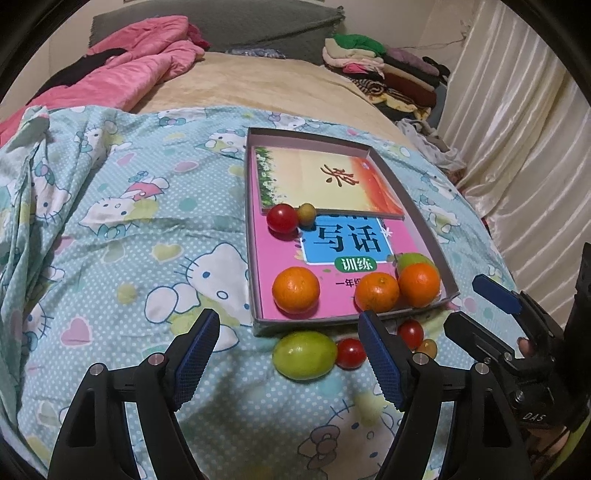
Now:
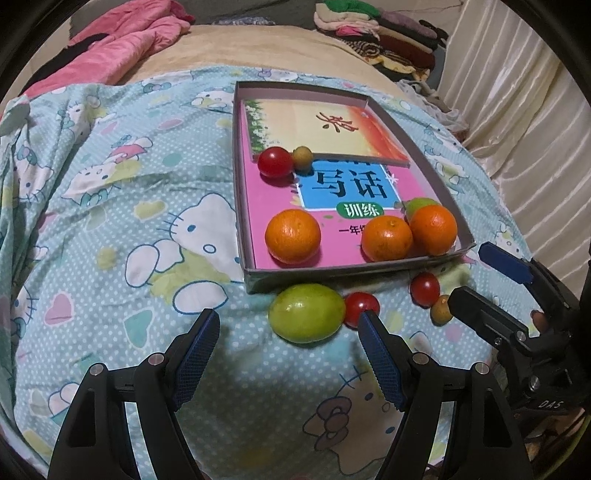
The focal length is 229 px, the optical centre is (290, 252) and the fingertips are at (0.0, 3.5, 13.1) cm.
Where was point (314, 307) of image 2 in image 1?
[312, 351]
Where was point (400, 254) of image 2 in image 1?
[387, 307]
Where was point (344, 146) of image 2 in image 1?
[345, 201]
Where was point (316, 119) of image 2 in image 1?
[320, 171]
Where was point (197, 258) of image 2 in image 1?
[212, 303]
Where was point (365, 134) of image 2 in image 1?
[365, 187]
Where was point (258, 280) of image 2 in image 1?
[265, 327]
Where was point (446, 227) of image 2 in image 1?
[429, 284]
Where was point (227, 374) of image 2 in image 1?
[236, 403]
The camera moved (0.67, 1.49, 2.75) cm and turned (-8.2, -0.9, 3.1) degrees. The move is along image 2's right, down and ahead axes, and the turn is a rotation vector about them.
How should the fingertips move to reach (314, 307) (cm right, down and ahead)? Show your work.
In image 1: (312, 351)
Lens distortion: small
Corrected for the turn = (312, 351) rotated by (8.2, 0.9, -3.1) degrees = (319, 313)
Disparity in y = 313 - 307 = 6 px, too small to triangulate
Estimated depth: about 13.2 cm
Right of the camera = (x - centre x) * depth / focal length = (314 - 290) * 13.2 / 229 = 1.4 cm
Down from the camera = (y - centre y) * depth / focal length = (307 - 252) * 13.2 / 229 = 3.2 cm
Offset = (right, down, depth) - fingertips = (1.4, 3.2, 13.2) - (0.0, 3.5, 13.1) = (1.4, -0.3, 0.1) cm
Is that point where the fingertips would close? yes
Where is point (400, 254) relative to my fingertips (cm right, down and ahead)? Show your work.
In image 1: (387, 307)
Lens distortion: too large to triangulate
Estimated depth: about 15.4 cm
Right of the camera: about 8.0 cm
Down from the camera: about 0.1 cm
Offset = (right, down, depth) - fingertips = (8.0, 0.1, 15.4) - (0.0, 3.5, 13.1) = (8.0, -3.4, 2.3) cm
Is that point where the fingertips would close? no
